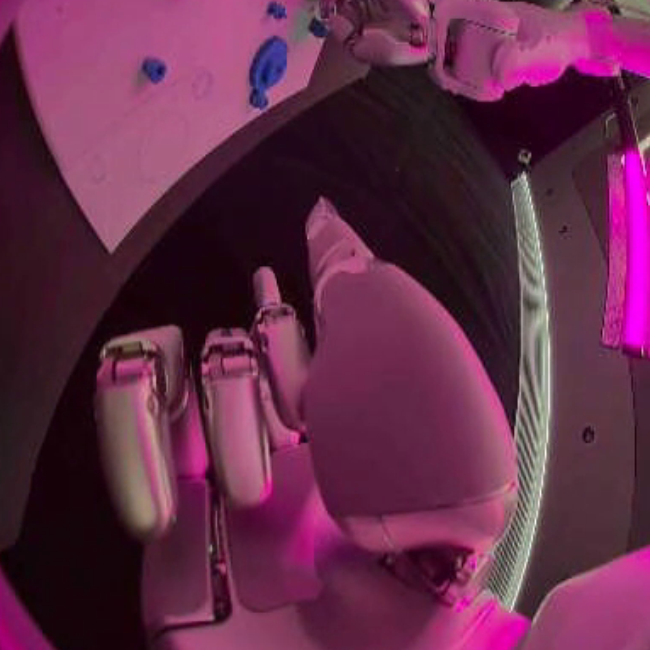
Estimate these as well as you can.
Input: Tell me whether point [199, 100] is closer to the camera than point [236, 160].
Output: Yes.
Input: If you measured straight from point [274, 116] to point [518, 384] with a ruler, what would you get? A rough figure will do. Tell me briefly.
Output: Looks like 1.65 m.
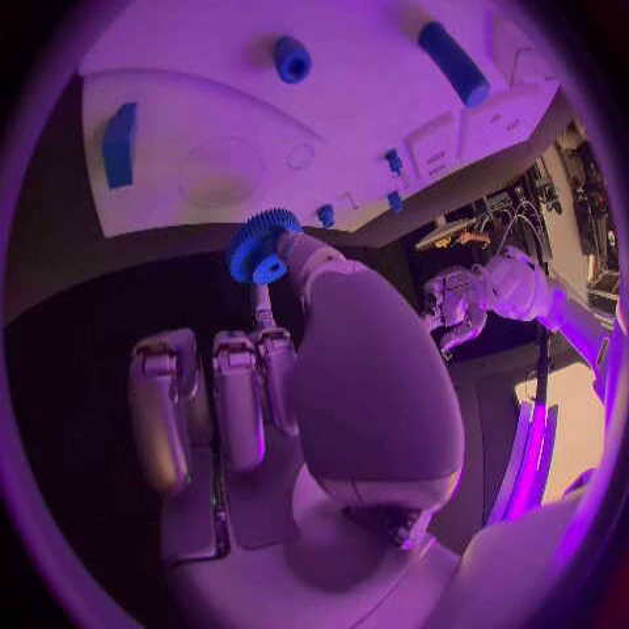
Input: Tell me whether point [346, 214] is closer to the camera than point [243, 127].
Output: No.
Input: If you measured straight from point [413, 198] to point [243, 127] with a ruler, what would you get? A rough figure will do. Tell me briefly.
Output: Looks like 0.32 m.
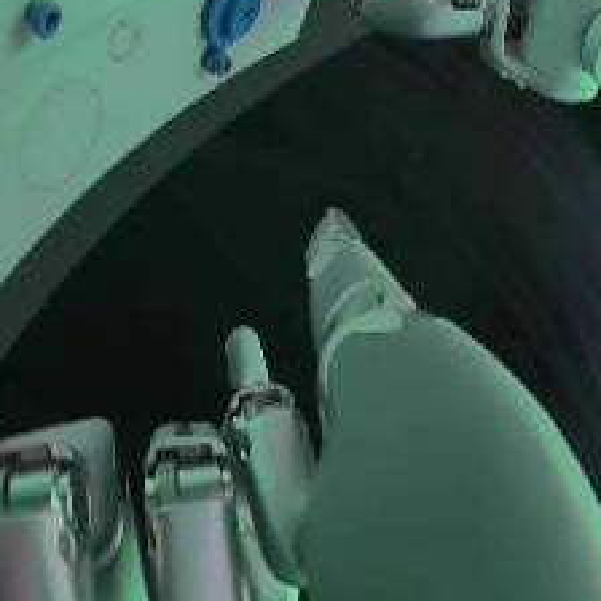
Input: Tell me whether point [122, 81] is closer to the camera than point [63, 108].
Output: No.
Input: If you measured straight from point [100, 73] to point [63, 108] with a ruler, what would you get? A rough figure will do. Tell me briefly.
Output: Looks like 0.03 m.
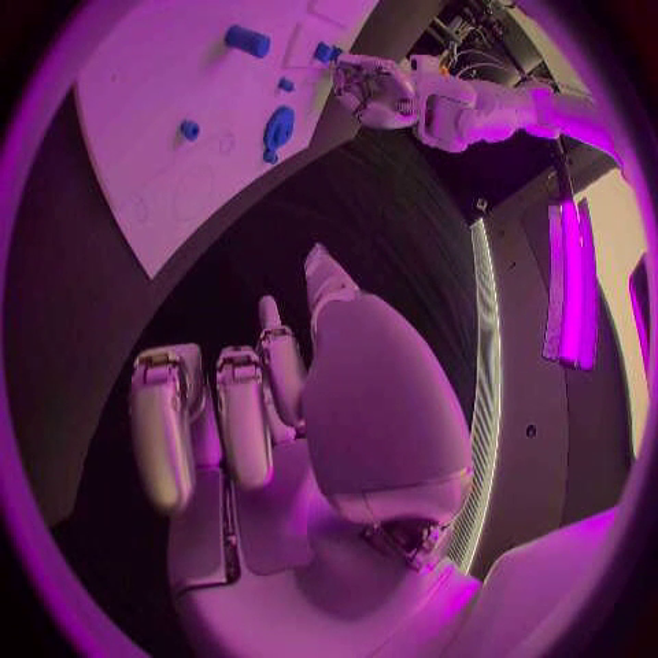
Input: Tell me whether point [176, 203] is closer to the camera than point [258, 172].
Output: Yes.
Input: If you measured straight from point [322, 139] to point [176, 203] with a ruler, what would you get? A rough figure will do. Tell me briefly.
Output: Looks like 0.43 m.
